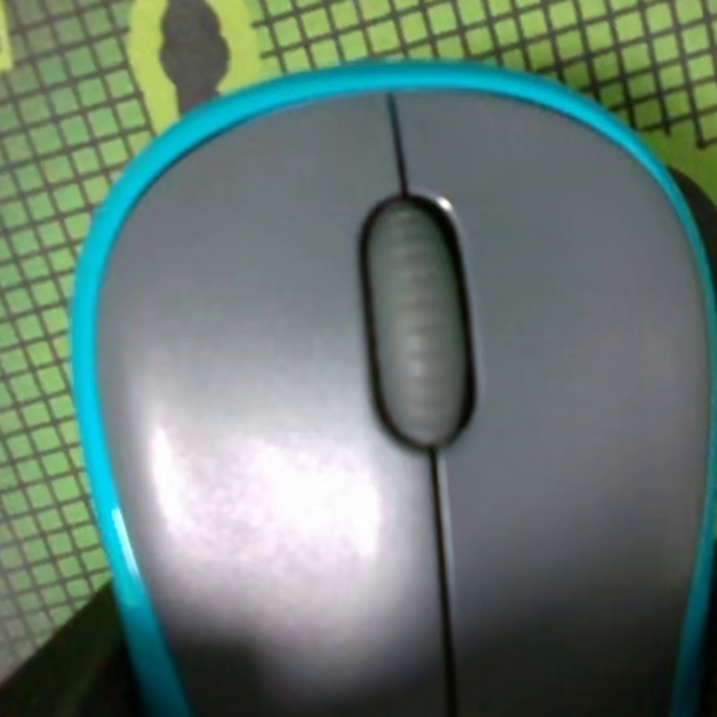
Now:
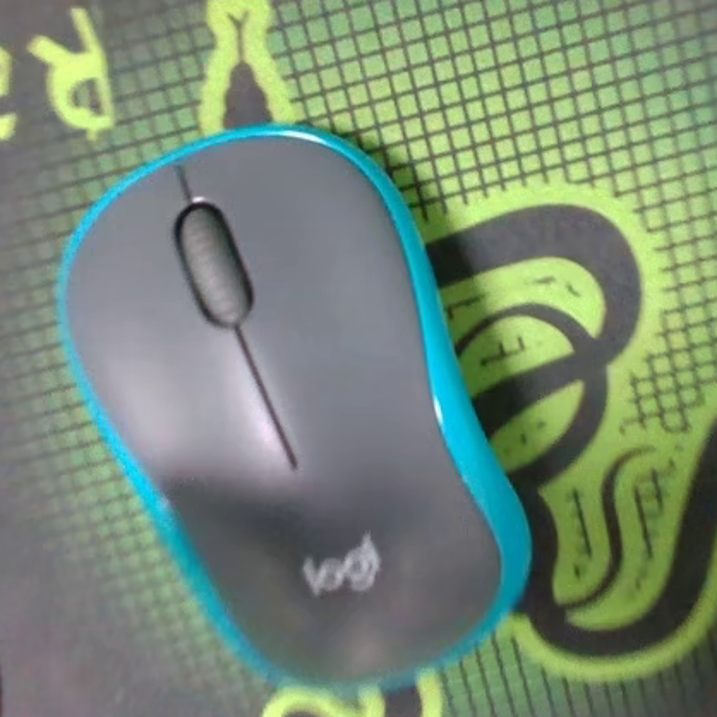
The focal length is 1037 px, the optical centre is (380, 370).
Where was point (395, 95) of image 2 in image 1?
[395, 13]
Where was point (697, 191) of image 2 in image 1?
out of view
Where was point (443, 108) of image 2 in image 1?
[462, 31]
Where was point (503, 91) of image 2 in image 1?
[545, 4]
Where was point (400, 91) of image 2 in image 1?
[402, 8]
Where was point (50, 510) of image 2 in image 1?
out of view
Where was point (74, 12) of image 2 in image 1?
out of view
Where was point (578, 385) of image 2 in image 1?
hidden
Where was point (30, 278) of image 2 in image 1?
out of view
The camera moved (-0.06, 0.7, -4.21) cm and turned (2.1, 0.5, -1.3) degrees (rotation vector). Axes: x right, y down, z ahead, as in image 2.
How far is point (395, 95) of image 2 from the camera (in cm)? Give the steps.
In image 1: (395, 13)
Lens distortion: small
Corrected for the turn = (395, 13) rotated by (-2.1, -0.5, 1.3) degrees = (393, 55)
Disparity in y = 55 - 95 = -40 px
Pixels from centre = 55 - 370 = -315 px
Depth = (focal length × move down - pixels from centre × move ahead) / disparity = (1037 × 0.7 - (-315) × (-4.21)) / (-40) = (725.9 - 1326.15) / (-40) = -600.25 / (-40) = 15.0 cm
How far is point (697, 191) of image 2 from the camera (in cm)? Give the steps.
In image 1: out of view, so can't triangulate
Depth by eye ≈ 16.2 cm
